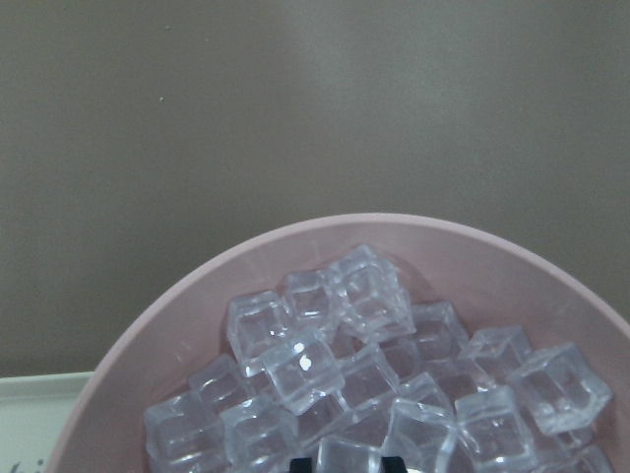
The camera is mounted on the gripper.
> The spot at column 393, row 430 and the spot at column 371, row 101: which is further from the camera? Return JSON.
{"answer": "spot at column 371, row 101"}
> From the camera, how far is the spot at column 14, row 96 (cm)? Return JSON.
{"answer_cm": 28.9}
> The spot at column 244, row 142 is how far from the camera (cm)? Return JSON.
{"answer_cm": 28.1}
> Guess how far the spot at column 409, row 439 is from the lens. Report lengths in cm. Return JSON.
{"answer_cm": 16.4}
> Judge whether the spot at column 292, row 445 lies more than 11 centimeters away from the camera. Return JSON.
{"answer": true}
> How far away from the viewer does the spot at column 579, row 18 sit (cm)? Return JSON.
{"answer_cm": 31.9}
